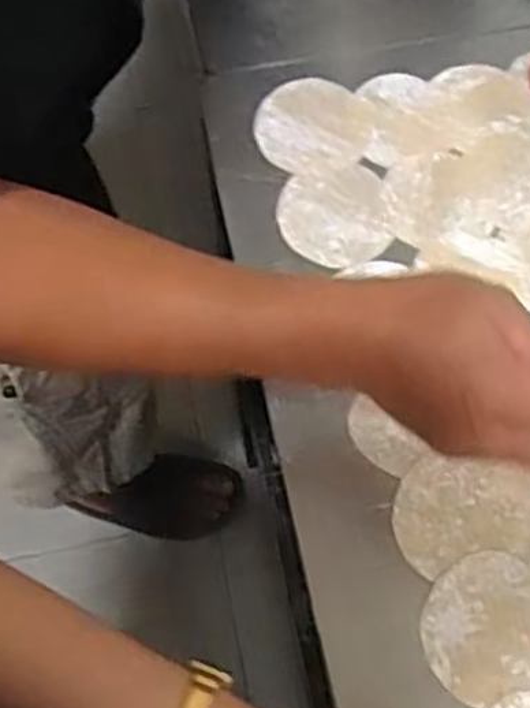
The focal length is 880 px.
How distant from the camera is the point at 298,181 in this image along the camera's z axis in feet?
2.017

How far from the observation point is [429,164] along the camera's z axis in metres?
0.619

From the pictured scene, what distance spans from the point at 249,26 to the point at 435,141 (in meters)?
0.163

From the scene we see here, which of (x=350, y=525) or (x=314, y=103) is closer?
(x=350, y=525)

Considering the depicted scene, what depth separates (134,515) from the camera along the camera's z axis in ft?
4.157

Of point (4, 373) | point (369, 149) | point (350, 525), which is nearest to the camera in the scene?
point (350, 525)

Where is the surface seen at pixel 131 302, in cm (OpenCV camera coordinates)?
(-6.0, -2.3, 40.9)

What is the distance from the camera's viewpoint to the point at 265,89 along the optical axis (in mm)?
647

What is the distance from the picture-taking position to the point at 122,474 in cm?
99.4

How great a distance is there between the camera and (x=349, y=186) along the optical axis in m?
0.613

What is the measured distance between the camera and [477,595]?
499 mm

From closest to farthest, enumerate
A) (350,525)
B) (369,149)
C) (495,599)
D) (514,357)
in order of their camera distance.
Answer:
(514,357), (495,599), (350,525), (369,149)

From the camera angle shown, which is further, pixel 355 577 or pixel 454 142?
pixel 454 142

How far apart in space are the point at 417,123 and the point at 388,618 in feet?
1.124

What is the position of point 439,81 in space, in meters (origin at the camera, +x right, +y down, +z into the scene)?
(0.130, -0.202, 0.649)

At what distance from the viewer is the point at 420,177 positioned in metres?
0.615

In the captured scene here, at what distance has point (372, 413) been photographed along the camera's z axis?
53.9cm

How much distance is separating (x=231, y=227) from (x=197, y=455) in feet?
2.255

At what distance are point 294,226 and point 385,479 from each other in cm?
18.5

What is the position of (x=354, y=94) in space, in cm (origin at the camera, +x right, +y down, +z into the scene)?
(6.5, -18.8, 64.0)

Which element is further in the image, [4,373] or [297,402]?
[4,373]

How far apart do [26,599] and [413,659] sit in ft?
0.929

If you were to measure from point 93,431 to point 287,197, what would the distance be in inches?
14.93
